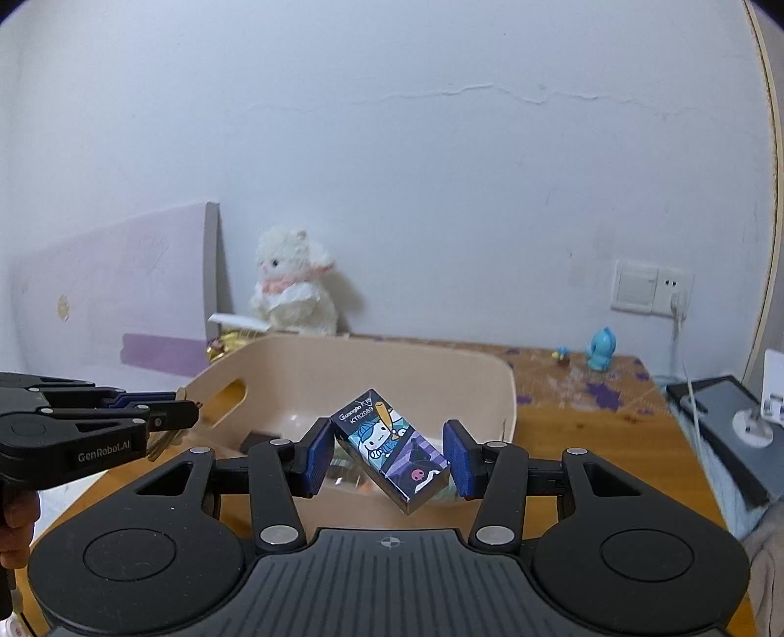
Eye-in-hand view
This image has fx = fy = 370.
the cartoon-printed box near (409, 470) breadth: 0.02 m
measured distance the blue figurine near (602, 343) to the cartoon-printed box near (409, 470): 0.54 m
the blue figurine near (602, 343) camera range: 0.53 m
